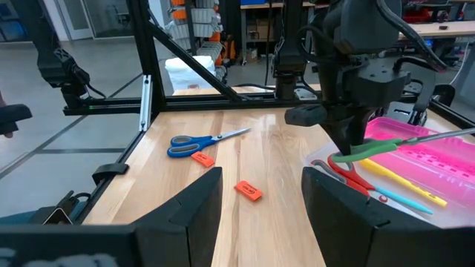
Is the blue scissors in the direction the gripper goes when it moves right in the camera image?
No.

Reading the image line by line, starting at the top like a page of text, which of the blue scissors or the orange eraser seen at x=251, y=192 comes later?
The orange eraser.

